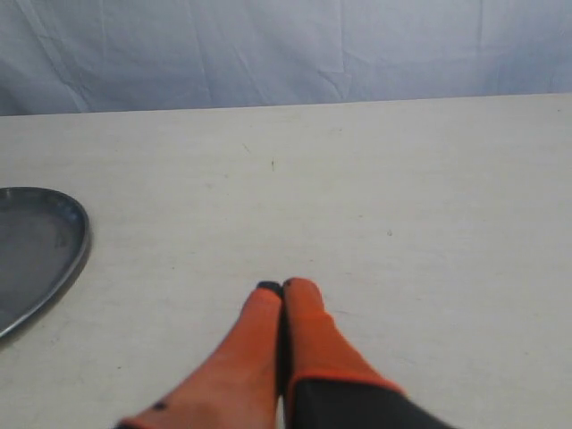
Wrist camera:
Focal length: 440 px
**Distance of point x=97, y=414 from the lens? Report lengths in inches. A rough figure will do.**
11 inches

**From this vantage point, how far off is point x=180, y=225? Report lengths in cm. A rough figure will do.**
45 centimetres

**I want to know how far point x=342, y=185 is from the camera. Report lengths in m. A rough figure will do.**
0.49 metres

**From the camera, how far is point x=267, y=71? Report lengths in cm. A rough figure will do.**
77 centimetres

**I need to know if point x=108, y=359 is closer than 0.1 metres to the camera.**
No

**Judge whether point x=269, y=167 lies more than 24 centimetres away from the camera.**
Yes

